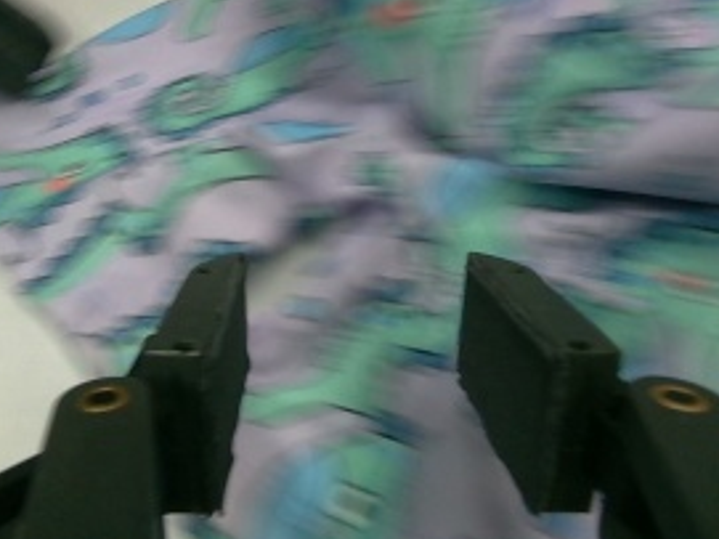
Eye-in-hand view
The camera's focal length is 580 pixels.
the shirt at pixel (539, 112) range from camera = 191 mm
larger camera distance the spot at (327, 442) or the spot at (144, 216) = The spot at (144, 216)
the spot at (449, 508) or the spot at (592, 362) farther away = The spot at (449, 508)
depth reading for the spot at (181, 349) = 70 mm
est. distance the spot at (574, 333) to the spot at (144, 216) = 149 mm
